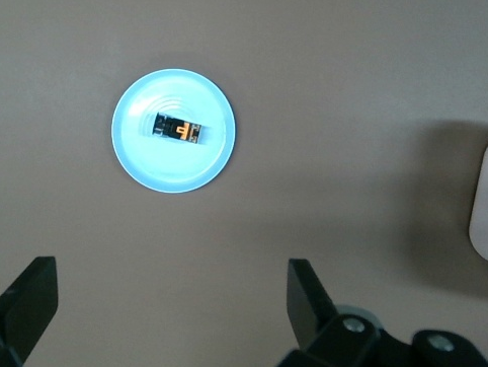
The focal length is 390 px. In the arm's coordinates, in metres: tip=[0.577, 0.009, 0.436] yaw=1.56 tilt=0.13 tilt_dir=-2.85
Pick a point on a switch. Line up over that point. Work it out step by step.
Switch: at (178, 128)
Where the gripper would land: (201, 183)
Offset right in the picture ~ -0.031 m
Offset up in the picture ~ 0.083 m
Picture right, in the arm's axes = (cos(yaw), sin(yaw)) = (cos(1.56), sin(1.56)) = (0.011, 1.000)
Picture up, in the arm's axes = (-sin(yaw), cos(yaw)) = (-1.000, 0.011)
Move = offset right * picture right + offset up * picture up = -0.031 * (0.011, 1.000) + 0.083 * (-1.000, 0.011) = (-0.083, -0.030) m
Target = tip + move = (0.577, 0.009) + (-0.083, -0.030) = (0.494, -0.021) m
Length of the move = sqrt((-0.083)**2 + (-0.030)**2) = 0.088 m
Already lined up (within 0.02 m)? 0.088 >= 0.02, so no
